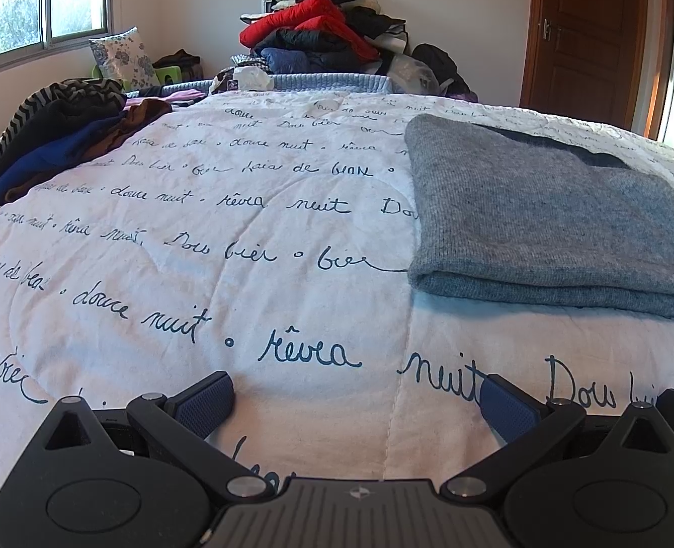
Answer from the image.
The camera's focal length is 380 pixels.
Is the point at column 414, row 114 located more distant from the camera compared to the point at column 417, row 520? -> Yep
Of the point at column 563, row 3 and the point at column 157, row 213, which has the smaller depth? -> point at column 157, row 213
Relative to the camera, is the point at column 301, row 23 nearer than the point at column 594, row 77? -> Yep
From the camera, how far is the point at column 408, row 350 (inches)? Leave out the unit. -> 6.0
